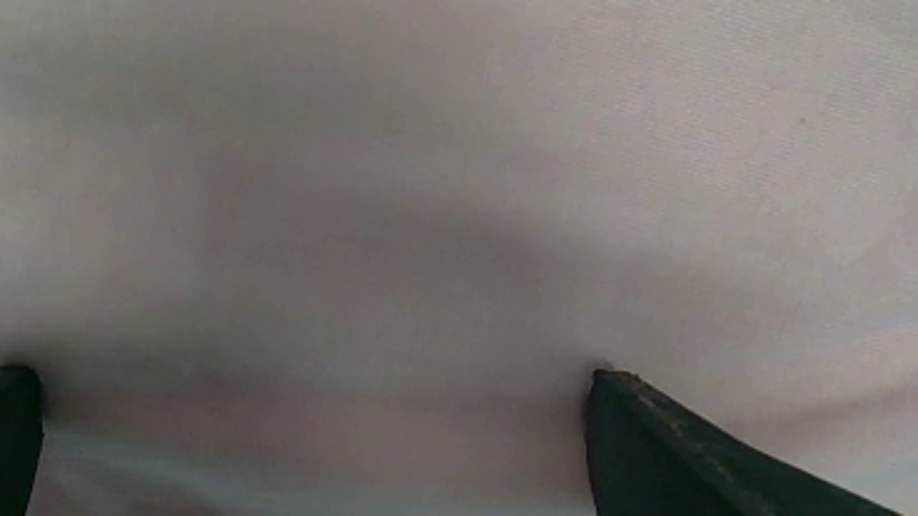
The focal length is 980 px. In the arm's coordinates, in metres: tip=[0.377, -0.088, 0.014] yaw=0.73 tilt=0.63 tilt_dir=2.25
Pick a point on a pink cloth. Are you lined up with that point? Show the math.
Pink cloth: pixel (315, 61)
Where the gripper would land if lowered vertically: (307, 387)
Offset right in the picture ≈ 0.001 m
Offset up in the picture ≈ 0.050 m
Picture right, in the arm's axes = (cos(yaw), sin(yaw)) = (cos(0.73), sin(0.73)) = (0.745, 0.667)
Picture up, in the arm's axes = (-sin(yaw), cos(yaw)) = (-0.667, 0.745)
Move = offset right · picture right + offset up · picture up = 0.001 · (0.745, 0.667) + 0.050 · (-0.667, 0.745) = (-0.033, 0.038) m
New position = tip + move = (0.377, -0.088) + (-0.033, 0.038) = (0.344, -0.050) m
Length of the move = √((-0.033)² + 0.038²) = 0.050 m
Lined up (within 0.02 m)? 0.050 ≥ 0.02, so no
